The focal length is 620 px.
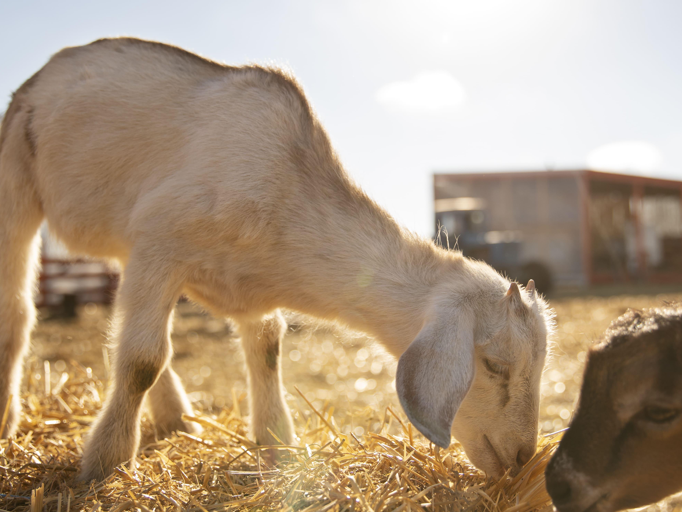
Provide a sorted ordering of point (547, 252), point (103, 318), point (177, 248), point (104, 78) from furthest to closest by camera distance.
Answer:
point (547, 252) → point (103, 318) → point (104, 78) → point (177, 248)

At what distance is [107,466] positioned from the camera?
278 cm

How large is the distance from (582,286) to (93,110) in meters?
20.9

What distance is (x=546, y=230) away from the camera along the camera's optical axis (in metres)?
22.5

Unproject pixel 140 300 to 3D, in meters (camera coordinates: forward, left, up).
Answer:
(2.91, 0.89, -0.19)

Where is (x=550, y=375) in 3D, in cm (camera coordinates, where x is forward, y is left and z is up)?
(633, -215, -122)

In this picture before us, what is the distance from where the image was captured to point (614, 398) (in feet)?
6.15

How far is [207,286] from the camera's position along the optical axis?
3.12 m

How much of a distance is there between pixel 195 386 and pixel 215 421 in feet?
9.45

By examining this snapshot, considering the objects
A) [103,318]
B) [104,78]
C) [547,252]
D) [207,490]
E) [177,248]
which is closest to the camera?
[207,490]

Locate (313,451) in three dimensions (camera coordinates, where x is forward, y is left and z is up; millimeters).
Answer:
(2548, 101, -770)

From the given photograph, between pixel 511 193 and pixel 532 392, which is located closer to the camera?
pixel 532 392

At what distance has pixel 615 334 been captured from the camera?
1937 mm

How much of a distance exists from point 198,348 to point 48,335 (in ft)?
8.72

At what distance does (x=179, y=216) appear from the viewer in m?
2.94

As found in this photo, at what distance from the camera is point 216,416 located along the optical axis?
3773mm

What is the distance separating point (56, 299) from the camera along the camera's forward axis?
1639cm

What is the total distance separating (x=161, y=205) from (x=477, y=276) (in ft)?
4.93

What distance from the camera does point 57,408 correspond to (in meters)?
3.82

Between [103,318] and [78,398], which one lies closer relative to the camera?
[78,398]

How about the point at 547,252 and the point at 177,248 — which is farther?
the point at 547,252

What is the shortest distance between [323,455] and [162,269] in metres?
1.11

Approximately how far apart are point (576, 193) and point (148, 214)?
73.4 ft
